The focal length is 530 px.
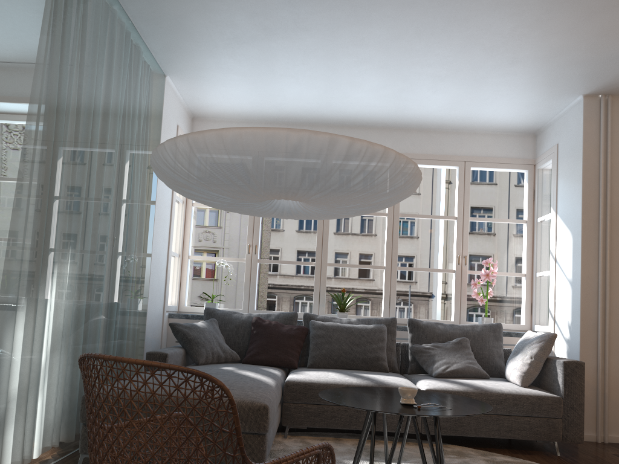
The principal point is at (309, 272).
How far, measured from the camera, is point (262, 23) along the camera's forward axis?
11.7 ft

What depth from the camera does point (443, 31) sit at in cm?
354

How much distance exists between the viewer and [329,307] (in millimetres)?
60265

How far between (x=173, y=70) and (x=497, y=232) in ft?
172

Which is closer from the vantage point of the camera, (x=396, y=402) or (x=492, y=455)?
(x=396, y=402)

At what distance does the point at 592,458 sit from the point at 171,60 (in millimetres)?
4215

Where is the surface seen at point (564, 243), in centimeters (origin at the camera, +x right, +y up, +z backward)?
(220, 24, -459)

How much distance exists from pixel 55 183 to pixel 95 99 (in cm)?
70

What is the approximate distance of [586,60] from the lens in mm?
3834

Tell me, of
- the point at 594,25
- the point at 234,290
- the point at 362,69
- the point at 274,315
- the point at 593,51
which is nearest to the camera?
the point at 594,25

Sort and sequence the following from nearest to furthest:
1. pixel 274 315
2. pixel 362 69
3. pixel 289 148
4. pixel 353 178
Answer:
1. pixel 289 148
2. pixel 353 178
3. pixel 362 69
4. pixel 274 315

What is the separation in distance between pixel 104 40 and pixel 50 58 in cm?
71

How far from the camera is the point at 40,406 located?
2688 mm

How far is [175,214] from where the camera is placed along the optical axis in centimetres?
3229

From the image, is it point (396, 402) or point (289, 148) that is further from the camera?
point (396, 402)

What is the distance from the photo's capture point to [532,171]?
5.31 m

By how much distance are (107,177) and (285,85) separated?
6.07 ft

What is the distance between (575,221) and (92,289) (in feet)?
12.3

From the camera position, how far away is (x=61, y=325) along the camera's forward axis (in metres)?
2.87

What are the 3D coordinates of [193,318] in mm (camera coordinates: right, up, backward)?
(-1067, -429, -4927)

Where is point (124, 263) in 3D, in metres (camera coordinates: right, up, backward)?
(-1.30, 0.06, -3.75)

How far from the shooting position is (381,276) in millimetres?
58910

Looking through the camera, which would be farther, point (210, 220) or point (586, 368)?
point (210, 220)
